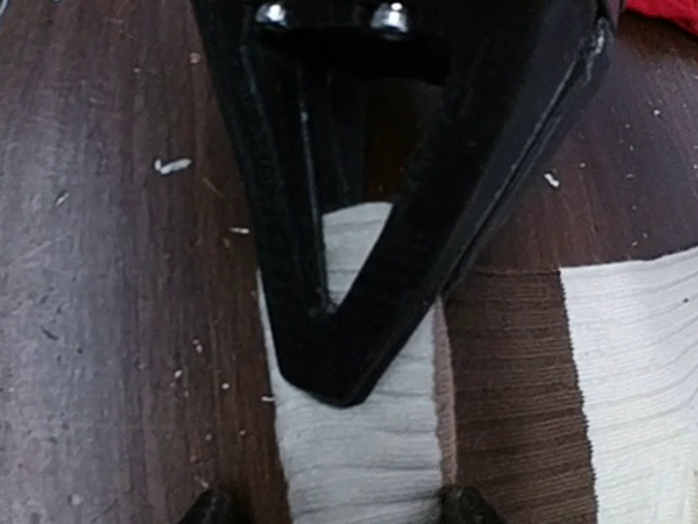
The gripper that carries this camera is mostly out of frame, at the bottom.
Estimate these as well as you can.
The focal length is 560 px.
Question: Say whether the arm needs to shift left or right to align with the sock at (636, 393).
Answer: Right.

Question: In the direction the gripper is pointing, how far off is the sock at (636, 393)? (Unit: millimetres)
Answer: About 35 mm.

